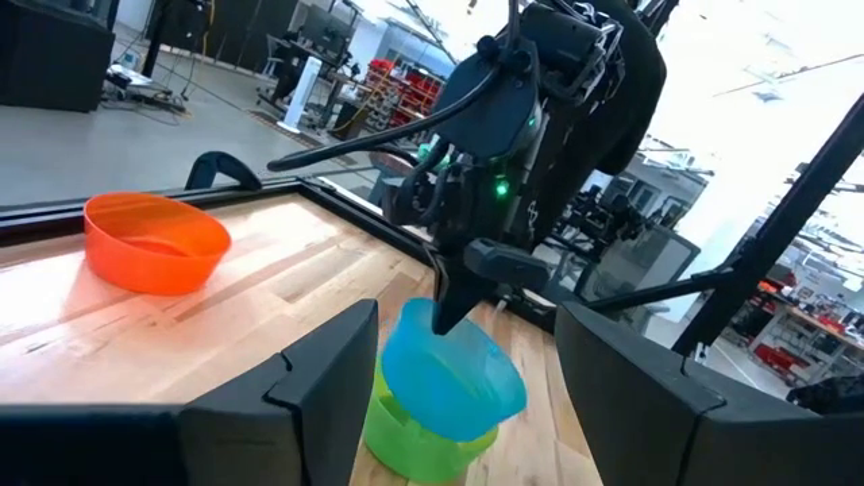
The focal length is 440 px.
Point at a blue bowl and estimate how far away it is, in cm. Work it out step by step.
Location: (451, 375)
Opposite edges: (397, 323), (497, 424)
Size in the image = √((497 − 397)² + (424 − 323)²) = 142 px
True size ≈ 10.3 cm
Distance = focal length × true size ÷ size in the image = 440 × 10.3 ÷ 142 = 31.9 cm
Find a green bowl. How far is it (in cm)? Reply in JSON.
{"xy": [424, 456], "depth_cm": 32.2}
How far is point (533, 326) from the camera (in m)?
0.78
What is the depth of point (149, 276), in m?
0.37
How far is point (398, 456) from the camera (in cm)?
32.6
